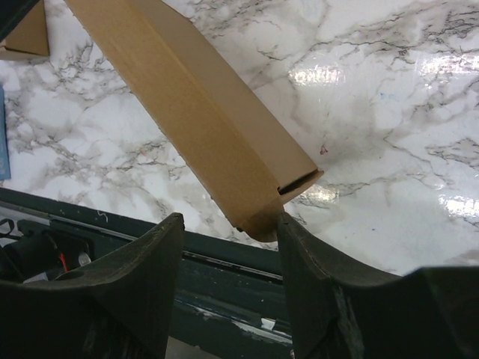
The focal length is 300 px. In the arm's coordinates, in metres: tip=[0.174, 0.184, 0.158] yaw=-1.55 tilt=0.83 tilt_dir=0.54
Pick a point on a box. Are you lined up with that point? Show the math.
Box: at (251, 167)
Spot straight below the gripper: (229, 219)
Offset right in the image ≈ 0.010 m
Offset up in the image ≈ 0.026 m
Image right, in the arm's axes = (cos(yaw), sin(yaw)) = (cos(-1.55), sin(-1.55)) = (0.021, -1.000)
Image up, in the arm's axes = (-sin(yaw), cos(yaw)) = (1.000, 0.021)
Move = offset right · image right + offset up · image up = 0.010 · (0.021, -1.000) + 0.026 · (1.000, 0.021) = (0.026, -0.009) m
Goal = tip + move = (0.174, 0.184) + (0.026, -0.009) = (0.200, 0.175) m
Distance to move = √(0.026² + (-0.009)²) = 0.028 m
Lined up (within 0.02 m)? 0.028 ≥ 0.02, so no
